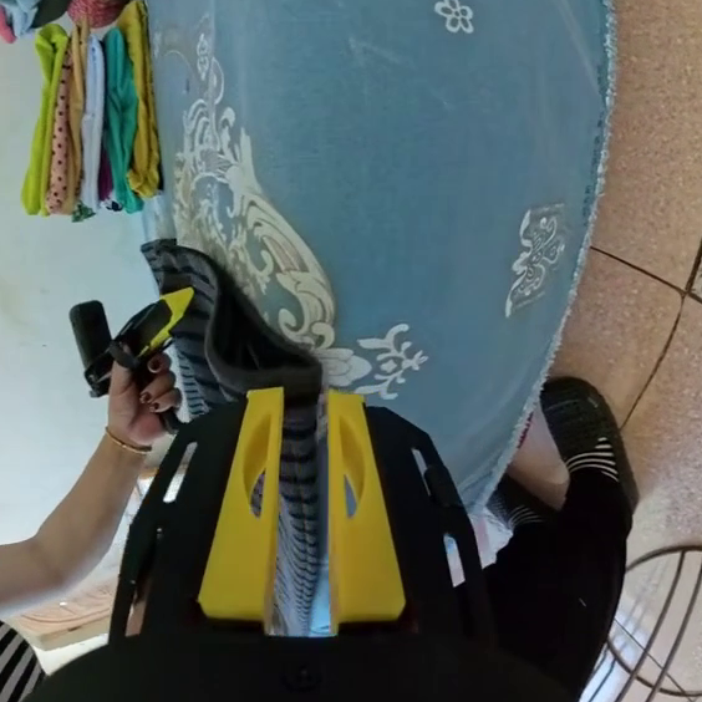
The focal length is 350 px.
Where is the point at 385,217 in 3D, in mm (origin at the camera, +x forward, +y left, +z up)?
(150, -16, 59)

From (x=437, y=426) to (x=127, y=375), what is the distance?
293mm

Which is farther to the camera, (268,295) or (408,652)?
(268,295)

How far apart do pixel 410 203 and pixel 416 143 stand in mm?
26

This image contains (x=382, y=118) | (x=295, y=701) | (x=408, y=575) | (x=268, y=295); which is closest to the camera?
(x=295, y=701)

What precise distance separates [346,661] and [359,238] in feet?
0.49

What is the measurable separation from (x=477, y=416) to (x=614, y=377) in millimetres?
314

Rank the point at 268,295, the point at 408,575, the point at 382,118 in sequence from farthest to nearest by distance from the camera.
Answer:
the point at 268,295
the point at 382,118
the point at 408,575

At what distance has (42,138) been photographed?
28.9 cm

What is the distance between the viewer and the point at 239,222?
200 millimetres

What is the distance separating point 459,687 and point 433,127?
178 millimetres

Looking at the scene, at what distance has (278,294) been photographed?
0.18 metres

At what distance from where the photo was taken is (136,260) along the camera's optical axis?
0.78 metres

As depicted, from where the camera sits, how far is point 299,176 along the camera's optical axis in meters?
0.14

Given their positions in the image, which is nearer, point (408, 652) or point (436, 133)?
point (408, 652)

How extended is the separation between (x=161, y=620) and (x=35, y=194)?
0.53 meters

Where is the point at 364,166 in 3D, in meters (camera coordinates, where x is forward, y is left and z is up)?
(0.138, -0.007, 0.078)

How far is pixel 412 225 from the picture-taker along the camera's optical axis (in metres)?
0.15

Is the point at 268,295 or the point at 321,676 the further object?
the point at 268,295

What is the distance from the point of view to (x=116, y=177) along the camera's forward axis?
1.257 feet

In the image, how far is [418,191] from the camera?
148 mm

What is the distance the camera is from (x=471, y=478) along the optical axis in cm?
33.3

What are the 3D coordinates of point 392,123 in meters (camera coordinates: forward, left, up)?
(0.130, -0.020, 0.094)
